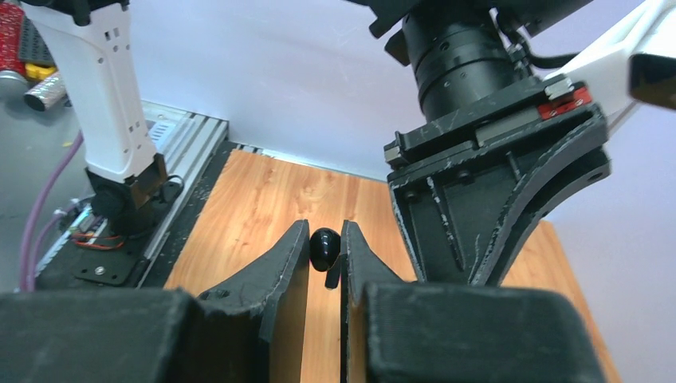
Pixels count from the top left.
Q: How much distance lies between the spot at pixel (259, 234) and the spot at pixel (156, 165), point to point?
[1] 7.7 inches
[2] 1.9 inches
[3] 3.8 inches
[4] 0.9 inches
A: 1
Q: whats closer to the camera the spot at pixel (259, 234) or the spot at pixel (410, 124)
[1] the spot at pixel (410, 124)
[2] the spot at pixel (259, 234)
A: 2
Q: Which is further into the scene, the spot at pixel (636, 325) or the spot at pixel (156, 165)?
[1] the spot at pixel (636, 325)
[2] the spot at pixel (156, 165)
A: 1
